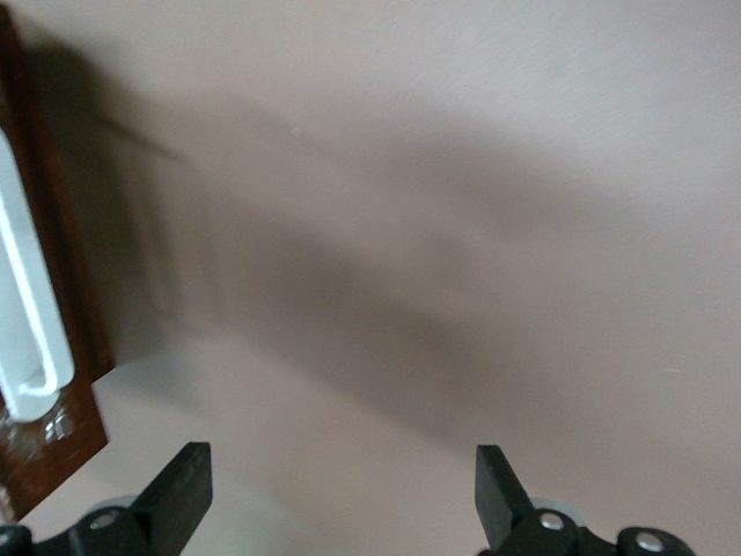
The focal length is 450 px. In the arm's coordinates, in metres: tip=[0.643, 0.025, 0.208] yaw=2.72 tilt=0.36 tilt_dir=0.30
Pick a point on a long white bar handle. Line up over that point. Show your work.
Long white bar handle: at (28, 289)
Spot straight below the gripper: (428, 251)
Gap right in the picture: about -0.223 m
Gap up in the picture: about 0.005 m, after correcting for the viewing angle (in raw pixels, the point is below the landing spot)
Picture right, in the arm's axes = (cos(yaw), sin(yaw)) = (cos(2.72), sin(2.72)) = (-0.912, 0.409)
Picture up, in the arm's axes = (-sin(yaw), cos(yaw)) = (-0.409, -0.912)
Move = gap right * picture right + gap up * picture up = -0.223 * (-0.912, 0.409) + 0.005 * (-0.409, -0.912) = (0.201, -0.096) m
Goal = tip + move = (0.643, 0.025) + (0.201, -0.096) = (0.844, -0.071) m
Distance to move = sqrt(0.201^2 + (-0.096)^2) = 0.223 m
Lined up already (within 0.02 m)? 0.223 >= 0.02, so no
